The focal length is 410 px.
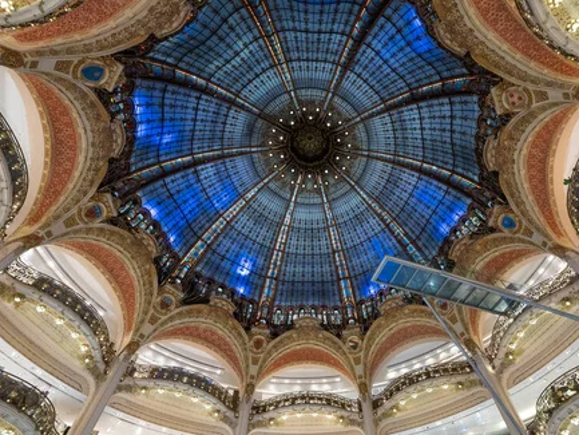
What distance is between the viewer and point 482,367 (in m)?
18.4

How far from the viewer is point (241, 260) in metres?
25.4

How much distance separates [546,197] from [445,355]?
12.0 meters

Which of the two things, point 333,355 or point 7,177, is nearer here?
point 7,177

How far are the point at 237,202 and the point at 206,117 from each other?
529 cm

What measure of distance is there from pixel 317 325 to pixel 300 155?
10.3 metres

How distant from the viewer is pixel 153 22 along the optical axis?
15778 mm

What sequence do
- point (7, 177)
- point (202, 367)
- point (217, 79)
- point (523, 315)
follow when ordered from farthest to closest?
point (202, 367) > point (217, 79) > point (523, 315) > point (7, 177)

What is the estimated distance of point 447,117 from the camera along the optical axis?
2027 centimetres

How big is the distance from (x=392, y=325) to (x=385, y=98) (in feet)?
42.4

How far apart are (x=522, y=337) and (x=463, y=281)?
1203 centimetres

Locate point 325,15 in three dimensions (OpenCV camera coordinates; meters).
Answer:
(1.73, -9.41, 19.14)

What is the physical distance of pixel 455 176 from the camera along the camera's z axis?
21145 millimetres

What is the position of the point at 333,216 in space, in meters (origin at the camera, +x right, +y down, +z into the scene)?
(2.82, -0.07, 25.36)

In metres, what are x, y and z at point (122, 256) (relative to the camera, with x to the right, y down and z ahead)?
(-8.40, 1.99, 21.15)

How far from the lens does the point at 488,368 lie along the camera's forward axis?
60.2 feet

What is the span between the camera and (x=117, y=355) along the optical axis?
1959 cm

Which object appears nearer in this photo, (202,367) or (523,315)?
(523,315)

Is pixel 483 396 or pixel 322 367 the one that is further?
pixel 322 367

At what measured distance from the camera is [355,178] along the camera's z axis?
80.1ft

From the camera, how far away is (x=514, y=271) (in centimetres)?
2042

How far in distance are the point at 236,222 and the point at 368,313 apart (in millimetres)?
9849

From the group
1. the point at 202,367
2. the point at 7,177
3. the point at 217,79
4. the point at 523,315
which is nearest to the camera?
the point at 7,177
